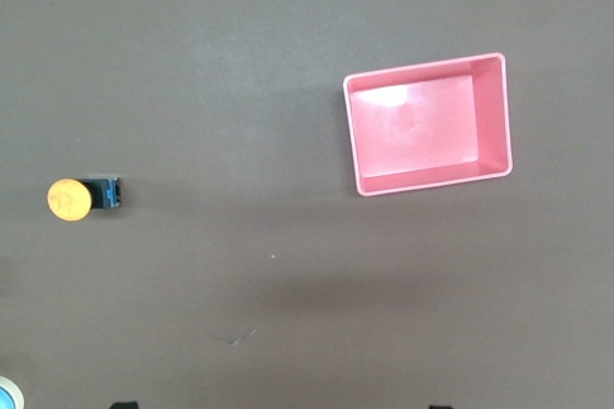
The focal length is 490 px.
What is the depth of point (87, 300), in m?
0.545
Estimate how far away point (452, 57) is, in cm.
49.3
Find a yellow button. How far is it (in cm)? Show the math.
Pixel: (68, 196)
Edges: (53, 184), (86, 216)
Apparent size = √((86 - 53)² + (216 - 184)²) = 46 px
Physical size ≈ 4.0 cm
Distance from the camera = focal length · physical size / apparent size = 490 · 4.0 / 46 = 42.6 cm
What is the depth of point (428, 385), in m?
0.570
